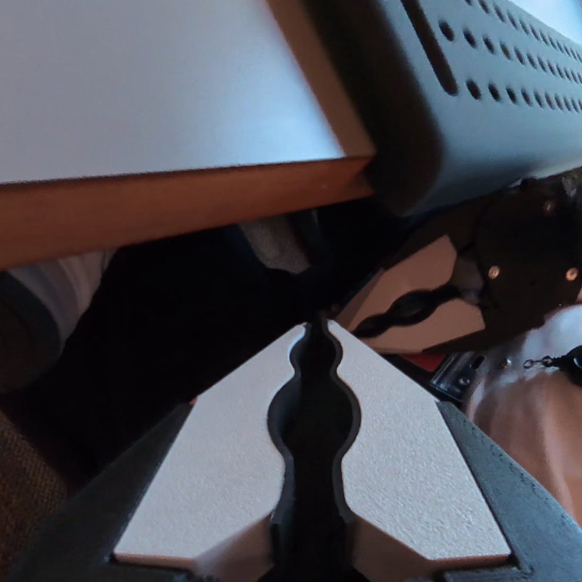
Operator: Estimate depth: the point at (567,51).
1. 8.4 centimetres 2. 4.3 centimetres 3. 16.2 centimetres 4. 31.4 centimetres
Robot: 4
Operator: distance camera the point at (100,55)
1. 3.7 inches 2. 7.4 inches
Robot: 1
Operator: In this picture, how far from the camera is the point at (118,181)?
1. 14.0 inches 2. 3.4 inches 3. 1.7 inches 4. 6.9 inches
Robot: 2
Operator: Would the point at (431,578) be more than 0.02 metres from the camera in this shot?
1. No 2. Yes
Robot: 2
